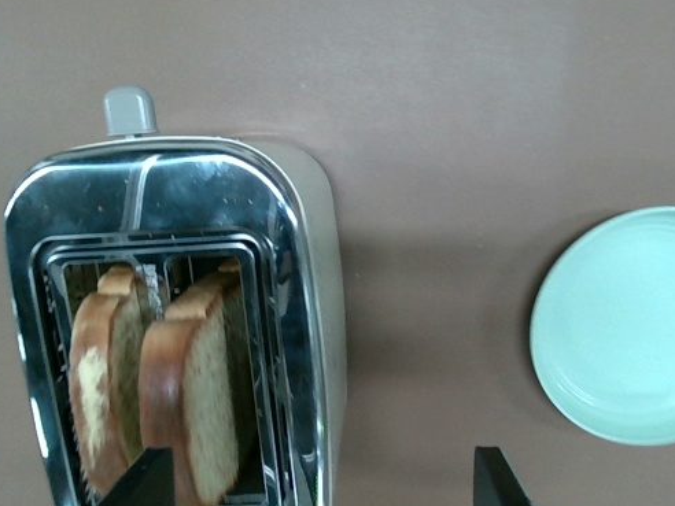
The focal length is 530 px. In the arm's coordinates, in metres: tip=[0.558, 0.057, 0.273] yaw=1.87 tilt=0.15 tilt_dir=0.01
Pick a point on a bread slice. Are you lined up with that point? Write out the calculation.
Bread slice: at (194, 384)
Spot straight below the gripper: (359, 257)
Gap right in the picture ≈ -0.065 m
Gap up in the picture ≈ -0.007 m
Picture right, in the arm's axes = (cos(yaw), sin(yaw)) = (cos(1.87), sin(1.87)) = (-0.295, 0.956)
Picture up, in the arm's axes = (-sin(yaw), cos(yaw)) = (-0.956, -0.295)
Move = gap right × picture right + gap up × picture up = -0.065 × (-0.295, 0.956) + (-0.007) × (-0.956, -0.295) = (0.026, -0.060) m
New position = tip + move = (0.558, 0.057) + (0.026, -0.060) = (0.584, -0.003) m
Length of the move = √(0.026² + (-0.060)²) = 0.065 m
Lined up (within 0.02 m)? 0.065 ≥ 0.02, so no
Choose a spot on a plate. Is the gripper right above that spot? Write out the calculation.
Plate: at (660, 316)
Spot straight below the gripper: (359, 257)
Gap right in the picture ≈ 0.247 m
Gap up in the picture ≈ -0.051 m
Picture right, in the arm's axes = (cos(yaw), sin(yaw)) = (cos(1.87), sin(1.87)) = (-0.295, 0.956)
Picture up, in the arm's axes = (-sin(yaw), cos(yaw)) = (-0.956, -0.295)
Move = gap right × picture right + gap up × picture up = 0.247 × (-0.295, 0.956) + (-0.051) × (-0.956, -0.295) = (-0.024, 0.251) m
New position = tip + move = (0.558, 0.057) + (-0.024, 0.251) = (0.534, 0.308) m
Length of the move = √((-0.024)² + 0.251²) = 0.252 m
Lined up (within 0.02 m)? 0.252 ≥ 0.02, so no
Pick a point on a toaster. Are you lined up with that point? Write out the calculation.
Toaster: at (169, 206)
Spot straight below the gripper: (359, 257)
Gap right in the picture ≈ -0.081 m
Gap up in the picture ≈ 0.068 m
Picture right, in the arm's axes = (cos(yaw), sin(yaw)) = (cos(1.87), sin(1.87)) = (-0.295, 0.956)
Picture up, in the arm's axes = (-sin(yaw), cos(yaw)) = (-0.956, -0.295)
Move = gap right × picture right + gap up × picture up = -0.081 × (-0.295, 0.956) + 0.068 × (-0.956, -0.295) = (-0.041, -0.097) m
New position = tip + move = (0.558, 0.057) + (-0.041, -0.097) = (0.517, -0.040) m
Length of the move = √((-0.041)² + (-0.097)²) = 0.105 m
Lined up (within 0.02 m)? 0.105 ≥ 0.02, so no
